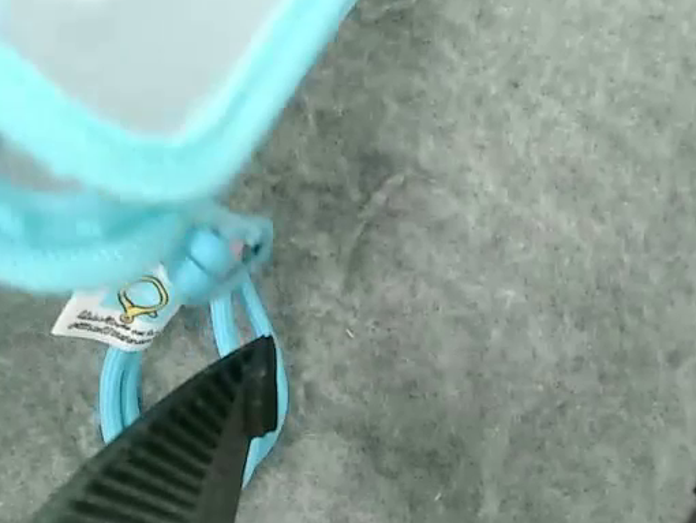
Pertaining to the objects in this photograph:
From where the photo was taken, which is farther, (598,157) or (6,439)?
(598,157)

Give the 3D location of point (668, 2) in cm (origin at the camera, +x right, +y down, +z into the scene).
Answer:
(11.7, -9.5, 23.0)

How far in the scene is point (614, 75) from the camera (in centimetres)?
22.0

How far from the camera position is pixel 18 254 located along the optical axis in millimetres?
99

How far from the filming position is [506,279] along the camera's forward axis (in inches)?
7.88

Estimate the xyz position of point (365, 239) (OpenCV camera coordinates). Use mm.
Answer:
(5, -7, 196)

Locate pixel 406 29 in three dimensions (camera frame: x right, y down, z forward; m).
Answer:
(0.020, -0.080, 0.213)

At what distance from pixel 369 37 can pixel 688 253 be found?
130 mm

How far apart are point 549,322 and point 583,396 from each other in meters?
0.03

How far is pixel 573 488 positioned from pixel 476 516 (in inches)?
1.25

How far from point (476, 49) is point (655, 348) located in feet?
0.38

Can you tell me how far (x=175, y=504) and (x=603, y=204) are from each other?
17.5 cm

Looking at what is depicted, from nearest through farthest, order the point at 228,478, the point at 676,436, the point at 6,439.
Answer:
the point at 228,478 → the point at 6,439 → the point at 676,436

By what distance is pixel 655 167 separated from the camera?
0.21 meters

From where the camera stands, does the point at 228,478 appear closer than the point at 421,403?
Yes

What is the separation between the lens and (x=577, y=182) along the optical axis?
21.0cm

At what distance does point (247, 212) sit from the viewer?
0.631 ft

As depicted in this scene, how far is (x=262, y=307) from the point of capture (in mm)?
188

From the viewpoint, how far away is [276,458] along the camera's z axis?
18.0cm

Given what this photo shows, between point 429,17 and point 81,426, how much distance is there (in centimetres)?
17.3

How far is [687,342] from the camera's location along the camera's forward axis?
0.671 ft

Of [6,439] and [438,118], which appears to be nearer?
[6,439]

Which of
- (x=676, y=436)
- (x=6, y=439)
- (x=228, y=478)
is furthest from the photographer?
(x=676, y=436)
